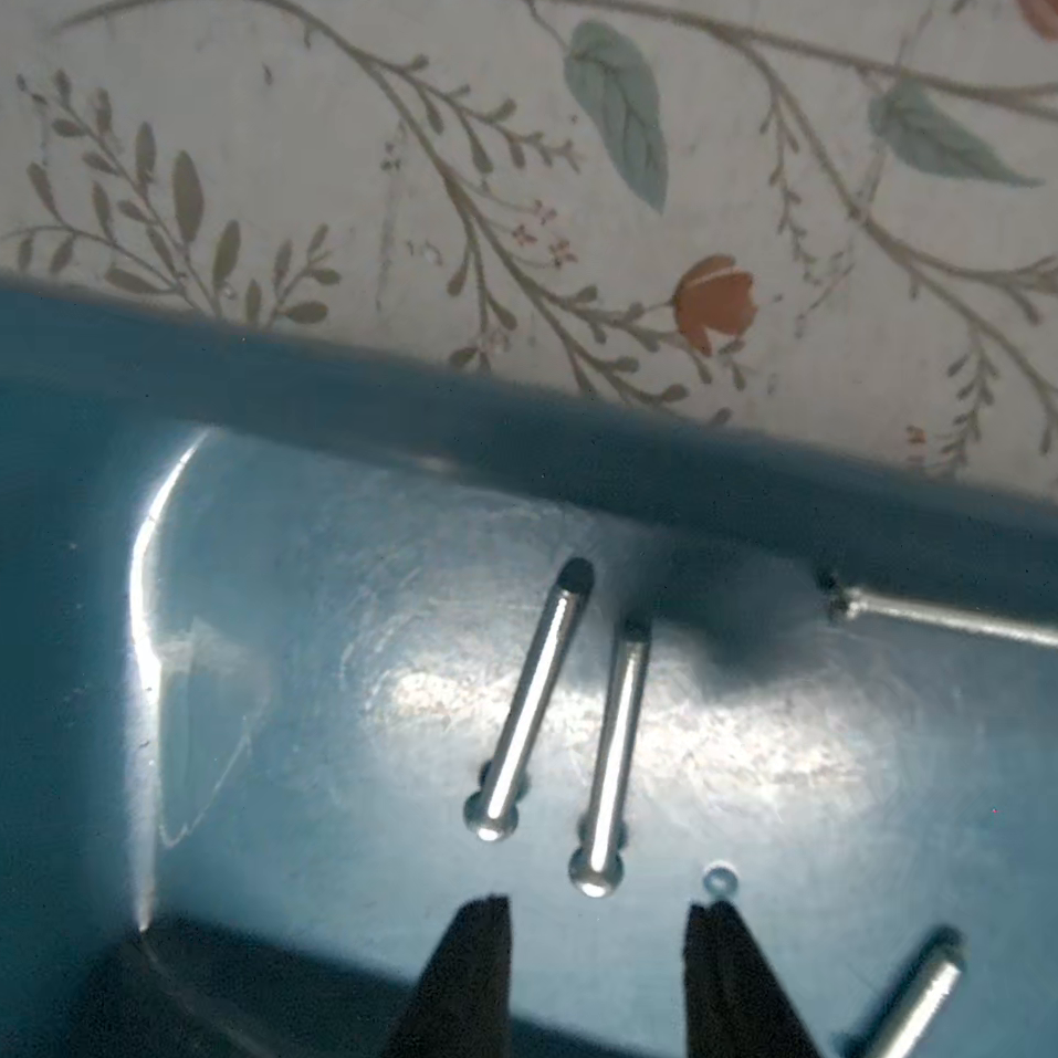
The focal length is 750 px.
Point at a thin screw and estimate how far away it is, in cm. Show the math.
Position in the image: (492, 808)
Edge pixels: (483, 839), (571, 560)
Apparent size = sqrt((571 - 483)**2 + (839 - 560)**2) = 293 px
Real size ~ 5.1 cm
Depth = focal length * real size / apparent size = 750 * 5.1 / 293 = 13.1 cm
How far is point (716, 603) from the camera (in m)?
0.115
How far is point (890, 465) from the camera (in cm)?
11.0
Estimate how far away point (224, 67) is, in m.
0.105
